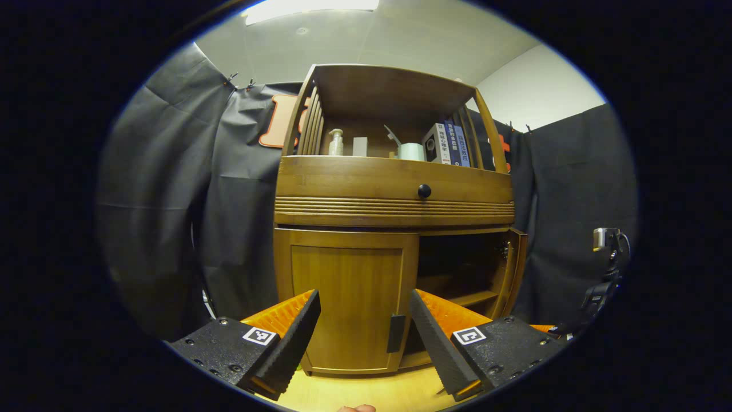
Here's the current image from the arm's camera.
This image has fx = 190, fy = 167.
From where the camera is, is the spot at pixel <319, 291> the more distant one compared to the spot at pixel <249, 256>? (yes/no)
no
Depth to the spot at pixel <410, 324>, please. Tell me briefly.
Roughly 31.2 centimeters from the viewpoint.
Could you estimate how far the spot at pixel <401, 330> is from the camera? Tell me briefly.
Depth: 28.2 centimeters.
